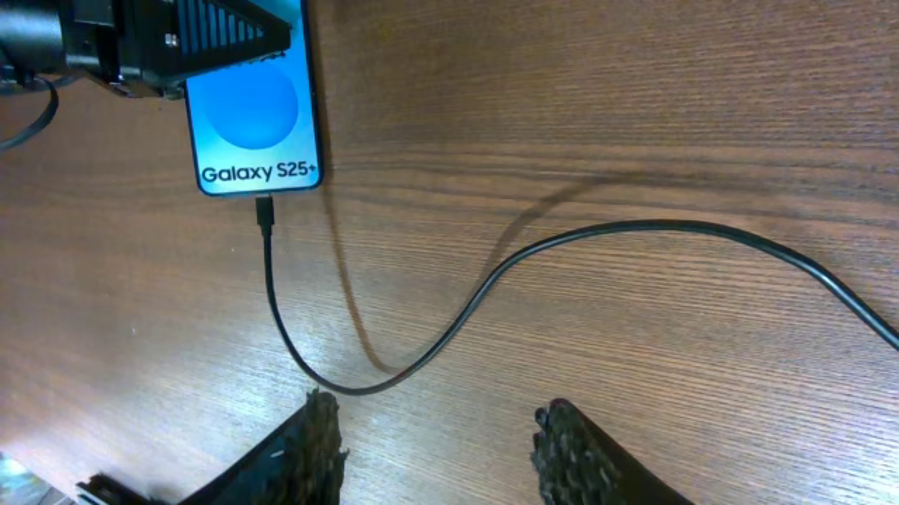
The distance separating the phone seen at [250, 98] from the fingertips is 26 cm.
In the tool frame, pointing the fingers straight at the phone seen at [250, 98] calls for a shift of 12 cm to the left and 4 cm up.
